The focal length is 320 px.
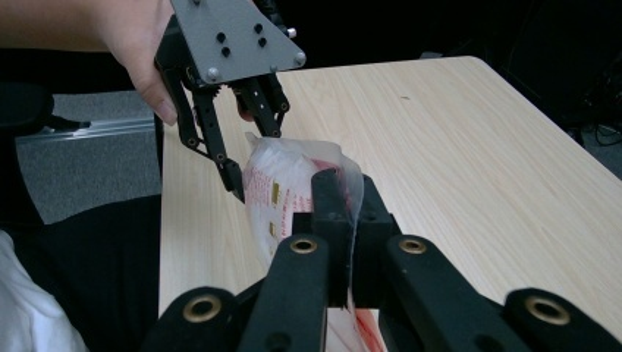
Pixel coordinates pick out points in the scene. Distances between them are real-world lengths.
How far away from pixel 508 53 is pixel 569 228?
1.26 metres

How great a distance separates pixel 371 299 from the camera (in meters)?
0.08

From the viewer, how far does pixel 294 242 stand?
72mm

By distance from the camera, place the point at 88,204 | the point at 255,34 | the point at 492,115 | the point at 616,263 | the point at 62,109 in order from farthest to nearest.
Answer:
1. the point at 62,109
2. the point at 88,204
3. the point at 492,115
4. the point at 616,263
5. the point at 255,34

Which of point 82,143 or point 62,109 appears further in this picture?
point 62,109

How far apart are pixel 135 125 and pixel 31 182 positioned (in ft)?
1.34

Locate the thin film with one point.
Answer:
(294,191)

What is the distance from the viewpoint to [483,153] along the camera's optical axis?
45.6 centimetres

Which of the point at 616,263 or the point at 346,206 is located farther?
the point at 616,263

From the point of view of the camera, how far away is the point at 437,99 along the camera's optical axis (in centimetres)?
53.7

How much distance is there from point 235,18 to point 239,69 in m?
0.03

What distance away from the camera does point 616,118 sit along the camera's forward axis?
1502 mm

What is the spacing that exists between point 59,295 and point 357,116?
0.43 metres

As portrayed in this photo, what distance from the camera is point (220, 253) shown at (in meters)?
0.33

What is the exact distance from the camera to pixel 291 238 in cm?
7.4

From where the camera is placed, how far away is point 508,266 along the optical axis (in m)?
0.34

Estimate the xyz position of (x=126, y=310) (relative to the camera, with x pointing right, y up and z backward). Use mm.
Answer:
(-215, -158, -371)

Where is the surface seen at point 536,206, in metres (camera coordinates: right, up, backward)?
(0.284, -0.038, -0.399)
